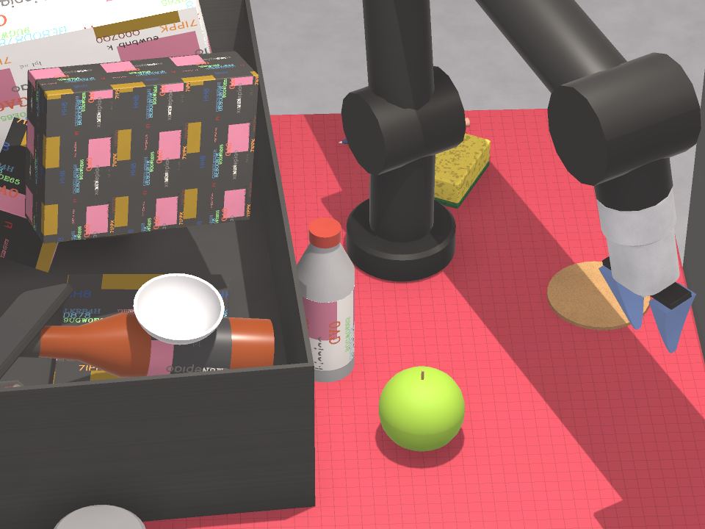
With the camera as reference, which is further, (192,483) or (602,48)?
(192,483)

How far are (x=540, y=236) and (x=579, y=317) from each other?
13.5cm

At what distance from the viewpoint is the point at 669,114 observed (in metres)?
2.009

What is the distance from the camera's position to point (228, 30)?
2669 millimetres

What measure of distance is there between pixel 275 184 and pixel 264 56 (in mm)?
1792

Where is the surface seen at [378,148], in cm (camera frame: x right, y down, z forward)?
(2.5, -11.2, 243.8)

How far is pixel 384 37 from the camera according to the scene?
239.3cm

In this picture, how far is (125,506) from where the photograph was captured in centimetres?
226.1

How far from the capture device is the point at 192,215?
2.382m

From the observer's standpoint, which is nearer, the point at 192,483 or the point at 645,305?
the point at 192,483

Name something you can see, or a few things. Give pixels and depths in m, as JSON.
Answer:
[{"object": "bottle", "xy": [152, 355], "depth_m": 2.305}, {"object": "coaster", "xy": [587, 298], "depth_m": 2.514}]

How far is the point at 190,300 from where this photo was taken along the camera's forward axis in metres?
2.329

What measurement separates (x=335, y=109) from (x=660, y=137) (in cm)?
207.9

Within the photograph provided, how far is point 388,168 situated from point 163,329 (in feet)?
0.969

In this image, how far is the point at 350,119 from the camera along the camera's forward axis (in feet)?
8.111

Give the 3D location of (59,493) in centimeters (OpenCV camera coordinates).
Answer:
(-26.0, 20.3, 224.0)

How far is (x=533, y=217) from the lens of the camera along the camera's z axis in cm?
262.2

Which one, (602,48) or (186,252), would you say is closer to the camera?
(602,48)
